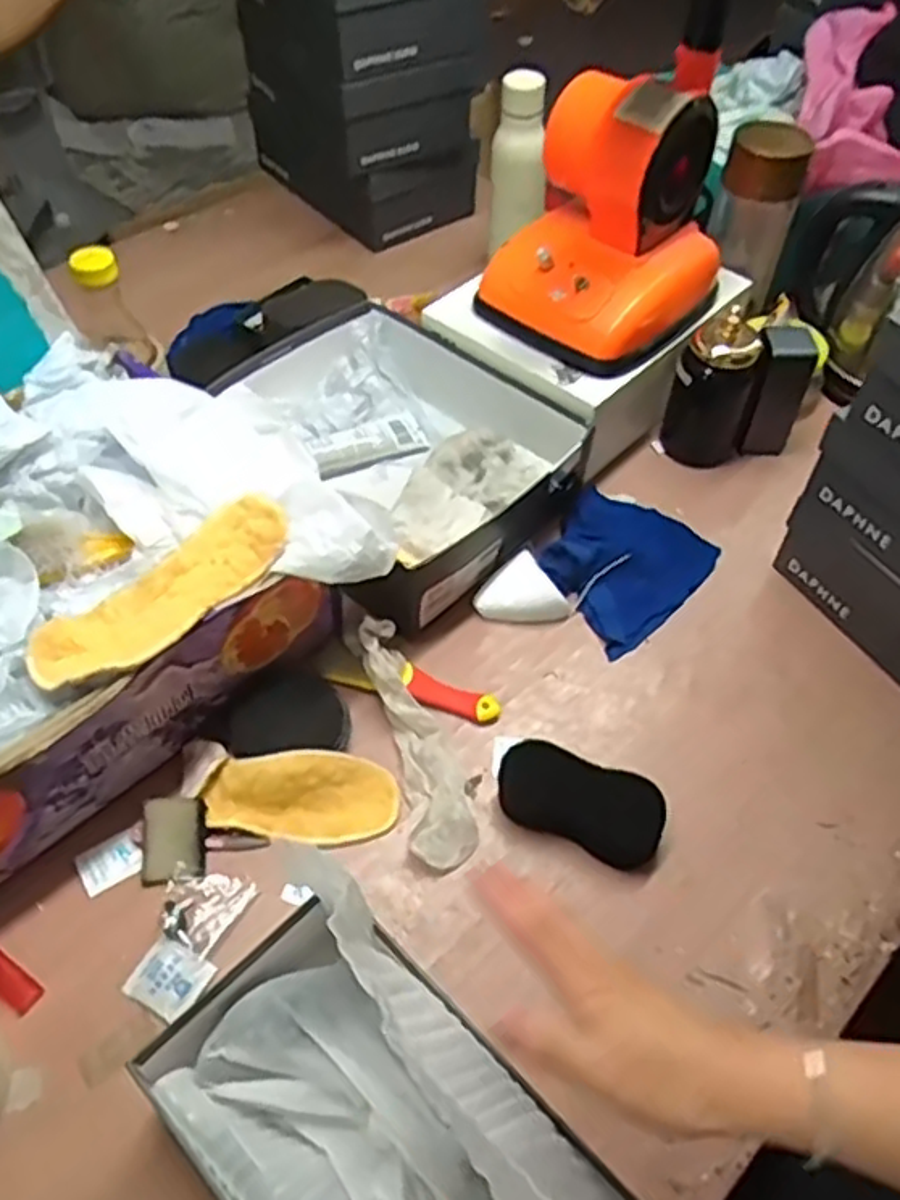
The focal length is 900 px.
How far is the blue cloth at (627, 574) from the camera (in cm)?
86.3
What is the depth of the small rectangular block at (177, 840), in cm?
66.9
